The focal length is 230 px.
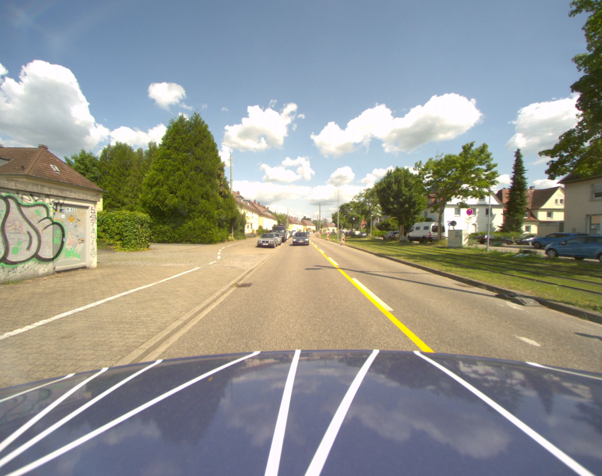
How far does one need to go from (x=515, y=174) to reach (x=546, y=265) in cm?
3741

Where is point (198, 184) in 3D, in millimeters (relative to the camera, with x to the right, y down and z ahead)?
(-10149, -5285, 22562)

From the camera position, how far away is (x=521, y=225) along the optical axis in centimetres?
3860

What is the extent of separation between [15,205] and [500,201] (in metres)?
56.8

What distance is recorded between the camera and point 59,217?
7.06 m

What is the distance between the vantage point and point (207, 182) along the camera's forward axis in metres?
23.2

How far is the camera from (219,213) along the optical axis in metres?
23.9

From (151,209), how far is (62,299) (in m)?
19.2

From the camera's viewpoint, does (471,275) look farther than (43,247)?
Yes

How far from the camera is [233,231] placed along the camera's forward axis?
29.1m

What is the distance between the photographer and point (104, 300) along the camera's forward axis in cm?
536

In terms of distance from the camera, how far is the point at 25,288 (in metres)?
6.04

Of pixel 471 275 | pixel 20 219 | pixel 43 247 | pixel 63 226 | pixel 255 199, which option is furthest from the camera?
pixel 255 199

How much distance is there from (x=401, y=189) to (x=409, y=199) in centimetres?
177

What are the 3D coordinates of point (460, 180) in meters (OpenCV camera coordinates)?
(15.81, -5.69, 23.07)

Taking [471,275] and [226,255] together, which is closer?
[471,275]

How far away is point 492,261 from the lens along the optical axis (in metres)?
13.3

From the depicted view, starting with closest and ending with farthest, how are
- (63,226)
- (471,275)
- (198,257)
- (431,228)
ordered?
(63,226)
(471,275)
(198,257)
(431,228)

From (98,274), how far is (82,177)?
29.9m

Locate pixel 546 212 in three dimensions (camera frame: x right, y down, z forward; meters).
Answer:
(48.97, -5.14, 46.71)

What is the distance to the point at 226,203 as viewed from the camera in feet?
83.4

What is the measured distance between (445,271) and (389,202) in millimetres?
26244
